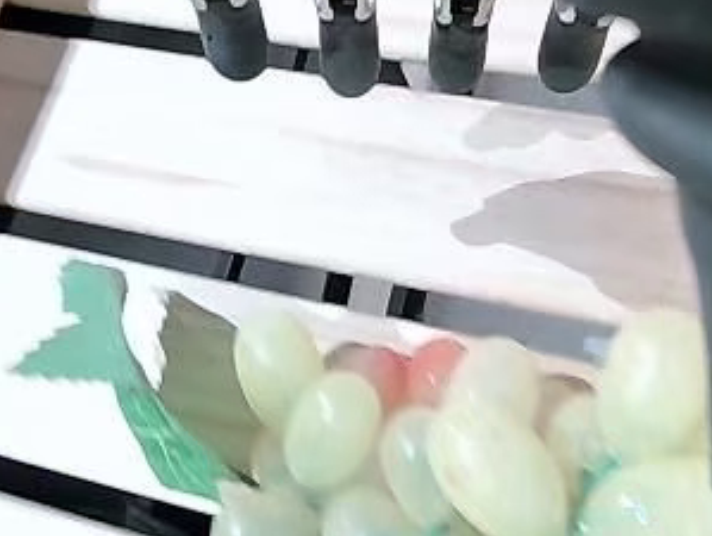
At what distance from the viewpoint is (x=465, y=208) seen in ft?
0.778

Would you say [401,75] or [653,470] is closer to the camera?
[653,470]

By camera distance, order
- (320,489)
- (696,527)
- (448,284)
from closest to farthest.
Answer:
(696,527) → (320,489) → (448,284)

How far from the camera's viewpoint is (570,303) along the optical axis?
0.220 metres

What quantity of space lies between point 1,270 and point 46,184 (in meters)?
0.033

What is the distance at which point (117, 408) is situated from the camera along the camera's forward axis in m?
0.237

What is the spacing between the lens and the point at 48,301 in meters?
0.255

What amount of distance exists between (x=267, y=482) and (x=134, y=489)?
0.183 feet

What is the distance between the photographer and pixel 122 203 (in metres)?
0.262

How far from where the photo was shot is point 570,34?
0.152 meters

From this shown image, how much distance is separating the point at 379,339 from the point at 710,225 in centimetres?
16.7

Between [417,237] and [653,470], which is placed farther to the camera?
[417,237]

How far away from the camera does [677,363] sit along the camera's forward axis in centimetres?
15.6

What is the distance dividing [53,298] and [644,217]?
0.632 ft

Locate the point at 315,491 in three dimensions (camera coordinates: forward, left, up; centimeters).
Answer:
(17.9, 0.9, -5.3)

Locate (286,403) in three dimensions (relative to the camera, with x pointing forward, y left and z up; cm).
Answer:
(19.1, 1.7, -3.5)

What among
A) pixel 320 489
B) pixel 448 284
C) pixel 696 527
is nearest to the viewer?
pixel 696 527

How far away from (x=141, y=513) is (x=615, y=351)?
0.145 metres

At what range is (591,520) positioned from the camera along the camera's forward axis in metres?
0.148

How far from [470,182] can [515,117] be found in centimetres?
2.7

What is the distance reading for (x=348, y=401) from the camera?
0.586 ft

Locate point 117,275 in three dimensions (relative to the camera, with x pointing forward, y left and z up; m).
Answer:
(0.252, 0.078, -0.002)

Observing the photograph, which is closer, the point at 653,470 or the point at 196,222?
the point at 653,470
